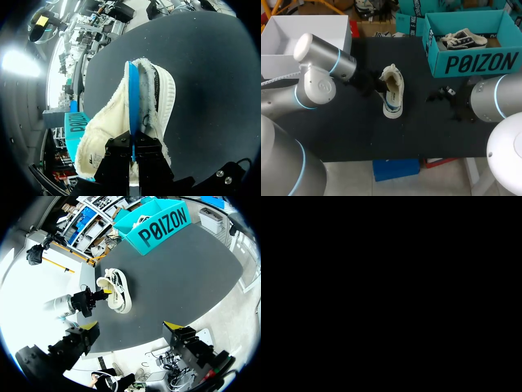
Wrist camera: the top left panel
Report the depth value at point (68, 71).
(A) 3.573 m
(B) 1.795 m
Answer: A
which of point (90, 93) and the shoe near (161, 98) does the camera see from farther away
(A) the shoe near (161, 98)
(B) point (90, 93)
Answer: B
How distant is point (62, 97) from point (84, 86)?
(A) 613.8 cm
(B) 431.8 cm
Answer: B
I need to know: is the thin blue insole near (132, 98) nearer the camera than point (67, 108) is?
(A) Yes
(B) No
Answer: A
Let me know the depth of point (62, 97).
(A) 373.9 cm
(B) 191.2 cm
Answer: A
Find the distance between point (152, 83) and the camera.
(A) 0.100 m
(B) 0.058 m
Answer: A
